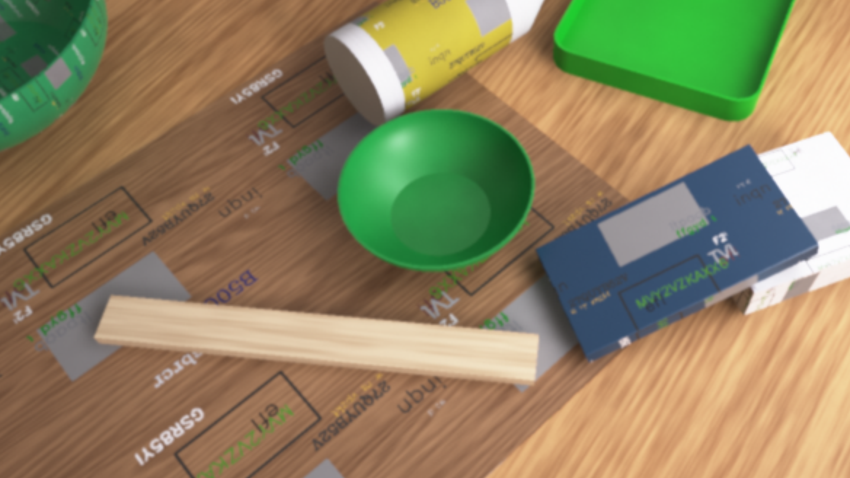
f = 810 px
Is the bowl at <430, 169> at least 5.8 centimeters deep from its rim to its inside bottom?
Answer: nope
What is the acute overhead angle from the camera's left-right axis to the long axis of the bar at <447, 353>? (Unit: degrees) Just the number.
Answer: 9
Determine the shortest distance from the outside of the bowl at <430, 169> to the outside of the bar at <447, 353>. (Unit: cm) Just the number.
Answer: 2.9
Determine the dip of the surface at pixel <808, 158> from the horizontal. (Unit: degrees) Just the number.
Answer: 0
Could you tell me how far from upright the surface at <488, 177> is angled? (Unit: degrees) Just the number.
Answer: 52
